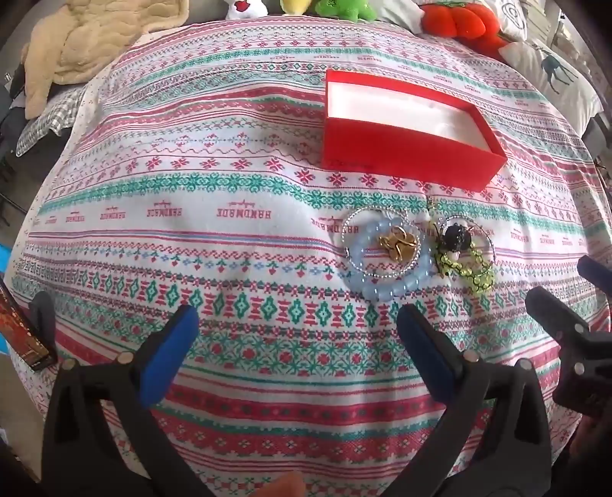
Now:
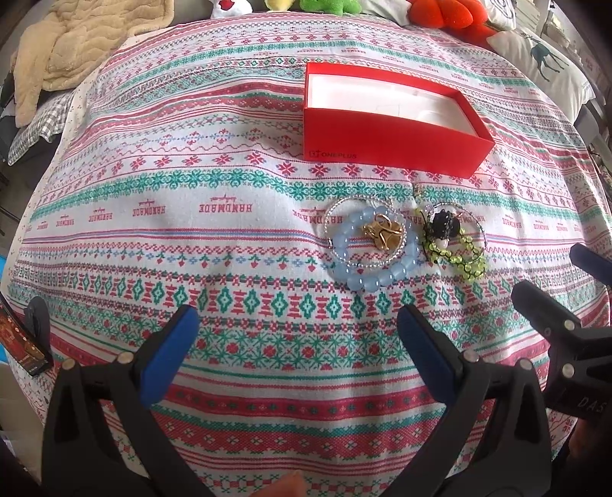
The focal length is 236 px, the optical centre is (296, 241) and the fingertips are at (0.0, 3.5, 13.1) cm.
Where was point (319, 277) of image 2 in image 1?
[336, 286]
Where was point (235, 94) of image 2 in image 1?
[253, 97]
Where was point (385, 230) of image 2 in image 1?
[400, 241]
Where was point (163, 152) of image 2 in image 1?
[180, 153]
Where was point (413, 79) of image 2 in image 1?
[429, 91]
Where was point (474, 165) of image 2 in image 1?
[486, 179]
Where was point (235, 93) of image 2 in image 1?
[253, 96]
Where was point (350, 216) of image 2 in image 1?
[367, 226]
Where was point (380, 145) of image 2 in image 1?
[397, 157]
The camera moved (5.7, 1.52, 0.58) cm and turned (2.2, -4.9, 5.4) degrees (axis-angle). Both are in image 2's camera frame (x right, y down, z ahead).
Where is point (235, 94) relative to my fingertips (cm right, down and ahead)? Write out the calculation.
Same point in image 1: (253, 97)
Lens distortion: too large to triangulate
Depth by eye: about 23.4 cm
Right of the camera: about -7.2 cm
Down from the camera: about -17.5 cm
Offset = (right, down, depth) - fingertips = (-7.2, -17.5, 23.4) - (0.0, 3.5, 13.1) = (-7.2, -21.0, 10.3) cm
Is that point where the fingertips would close? no
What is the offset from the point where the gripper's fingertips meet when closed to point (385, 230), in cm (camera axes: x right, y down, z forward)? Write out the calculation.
Same point in image 1: (400, 241)
Lens distortion: too large to triangulate
Depth by eye: about 17.0 cm
Right of the camera: about 6.7 cm
Down from the camera: about -0.9 cm
Offset = (right, down, depth) - fingertips = (6.7, -0.9, 17.0) - (0.0, 3.5, 13.1) = (6.7, -4.4, 3.9) cm
Is that point where the fingertips would close? no
